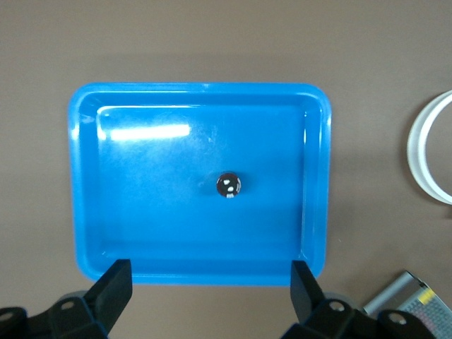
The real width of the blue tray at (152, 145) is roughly 33.3 centimetres.
